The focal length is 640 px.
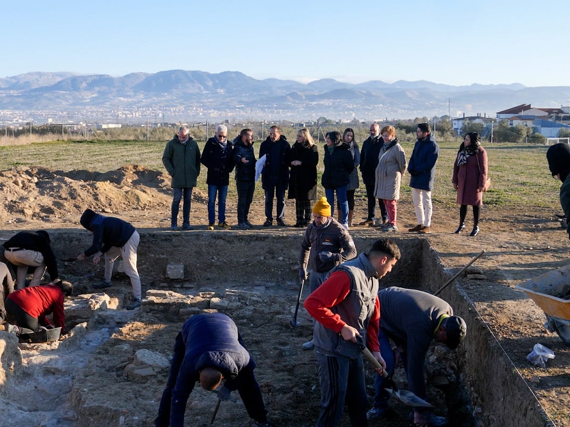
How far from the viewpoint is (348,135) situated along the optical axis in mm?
10978

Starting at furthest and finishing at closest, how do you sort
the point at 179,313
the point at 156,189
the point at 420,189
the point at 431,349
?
the point at 156,189 → the point at 420,189 → the point at 179,313 → the point at 431,349

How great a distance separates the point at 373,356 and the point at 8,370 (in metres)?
3.97

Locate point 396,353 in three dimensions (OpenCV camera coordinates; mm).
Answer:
(1010, 1264, 5759)

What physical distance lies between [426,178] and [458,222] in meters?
2.20

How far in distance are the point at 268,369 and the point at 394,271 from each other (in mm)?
3999

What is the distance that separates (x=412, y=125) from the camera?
4947 cm

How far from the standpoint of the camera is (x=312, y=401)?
6.06 m

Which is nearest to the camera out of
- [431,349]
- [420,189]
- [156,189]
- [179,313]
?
[431,349]

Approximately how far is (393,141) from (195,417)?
6213 mm

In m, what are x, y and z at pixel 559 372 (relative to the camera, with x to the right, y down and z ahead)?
(2.17, 1.26, 5.04)

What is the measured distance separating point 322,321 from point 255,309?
431cm

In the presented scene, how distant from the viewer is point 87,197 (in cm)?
1406

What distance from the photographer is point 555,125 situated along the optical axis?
71.4m

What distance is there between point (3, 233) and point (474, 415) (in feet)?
29.5

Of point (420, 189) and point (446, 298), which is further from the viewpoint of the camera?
point (420, 189)

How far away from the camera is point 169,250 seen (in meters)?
10.8

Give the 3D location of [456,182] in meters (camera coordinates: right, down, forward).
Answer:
(2.72, -0.50, 10.09)

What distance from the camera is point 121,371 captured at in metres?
6.69

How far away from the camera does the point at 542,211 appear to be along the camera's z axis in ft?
43.1

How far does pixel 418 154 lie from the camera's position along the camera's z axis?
1031 centimetres

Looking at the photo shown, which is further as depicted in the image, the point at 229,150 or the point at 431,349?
the point at 229,150

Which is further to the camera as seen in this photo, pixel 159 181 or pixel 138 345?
pixel 159 181
